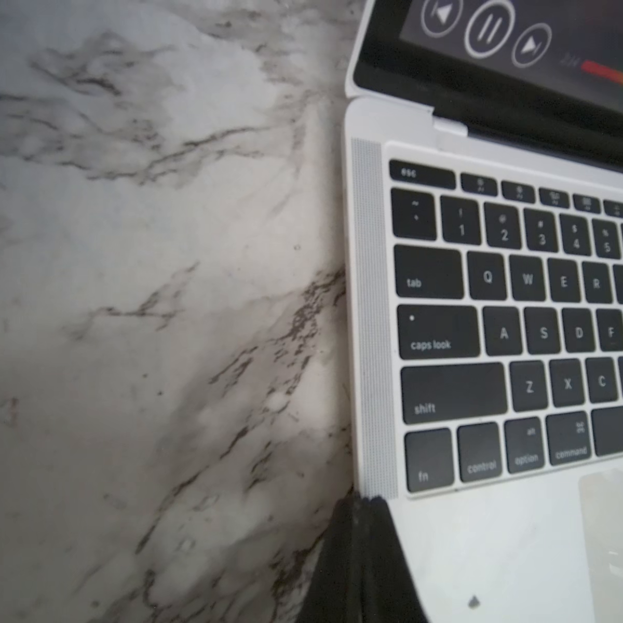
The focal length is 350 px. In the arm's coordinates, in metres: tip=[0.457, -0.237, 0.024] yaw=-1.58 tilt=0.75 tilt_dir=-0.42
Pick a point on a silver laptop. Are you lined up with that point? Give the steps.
Silver laptop: pixel (603, 439)
Spot straight below the gripper: (348, 506)
Gap right in the image ≈ 0.099 m
Gap up in the image ≈ 0.014 m
Image right, in the arm's axes = (cos(yaw), sin(yaw)) = (cos(-1.58), sin(-1.58)) = (-0.009, -1.000)
Image up, in the arm's axes = (-sin(yaw), cos(yaw)) = (1.000, -0.009)
Move = gap right * image right + gap up * image up = 0.099 * (-0.009, -1.000) + 0.014 * (1.000, -0.009) = (0.013, -0.099) m
Goal = tip + move = (0.457, -0.237) + (0.013, -0.099) = (0.470, -0.336) m
Distance to move = sqrt(0.013^2 + (-0.099)^2) = 0.100 m
Lined up (within 0.02 m)? 0.100 >= 0.02, so no
